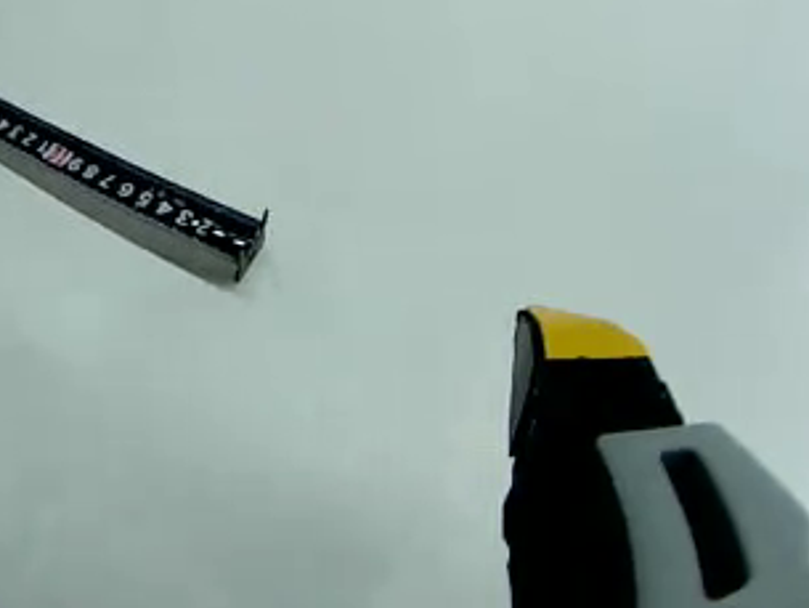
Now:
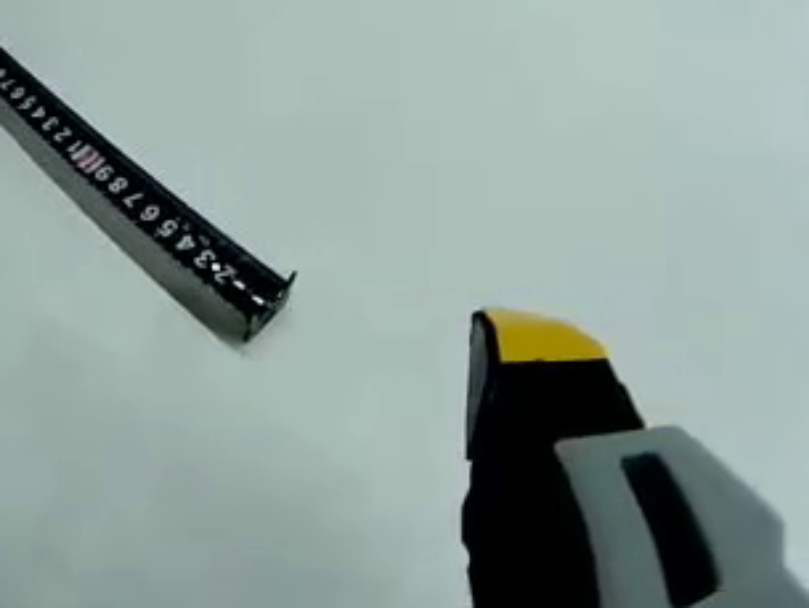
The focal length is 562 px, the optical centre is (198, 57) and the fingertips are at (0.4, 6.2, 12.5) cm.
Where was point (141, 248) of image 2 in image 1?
[122, 220]
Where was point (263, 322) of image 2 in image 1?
[249, 261]
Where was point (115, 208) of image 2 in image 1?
[93, 191]
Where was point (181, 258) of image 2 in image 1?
[164, 221]
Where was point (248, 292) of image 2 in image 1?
[229, 238]
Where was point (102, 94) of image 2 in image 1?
[54, 99]
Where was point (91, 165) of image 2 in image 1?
[62, 160]
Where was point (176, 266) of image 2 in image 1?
[160, 229]
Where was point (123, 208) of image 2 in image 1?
[101, 190]
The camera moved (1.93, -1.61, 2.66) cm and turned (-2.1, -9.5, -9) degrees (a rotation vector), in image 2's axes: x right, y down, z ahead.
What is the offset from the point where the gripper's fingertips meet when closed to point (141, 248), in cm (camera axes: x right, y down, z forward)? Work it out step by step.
Match in image 1: (122, 220)
Lens distortion: small
With the camera's turn undone = (122, 220) rotated by (2.1, 9.5, 9) degrees = (193, 190)
Shift in y = 190 − 248 = -58 px
Pixels from centre = 190 − 57 = 133 px
Depth = (focal length × move down − pixels from centre × move ahead) / shift = (562 × (-1.61) − 133 × 2.66) / (-58) = (-904.82 − 353.78) / (-58) = -1258.6 / (-58) = 21.7 cm
Right of the camera ≈ -2.3 cm
Down from the camera ≈ 7.7 cm
From the fingertips = (right, down, depth) − fingertips = (-2.3, 7.7, 21.7) − (0.4, 6.2, 12.5) = (-2.7, 1.5, 9.2) cm
Is that point where the fingertips would close? no
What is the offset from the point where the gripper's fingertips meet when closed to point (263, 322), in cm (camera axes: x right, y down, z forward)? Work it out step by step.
Match in image 1: (249, 261)
Lens distortion: too large to triangulate
Depth by eye ≈ 18.7 cm
Right of the camera ≈ 2.4 cm
Down from the camera ≈ 9.6 cm
From the fingertips = (right, down, depth) − fingertips = (2.4, 9.6, 18.7) − (0.4, 6.2, 12.5) = (2.0, 3.4, 6.2) cm
Is that point where the fingertips would close? no
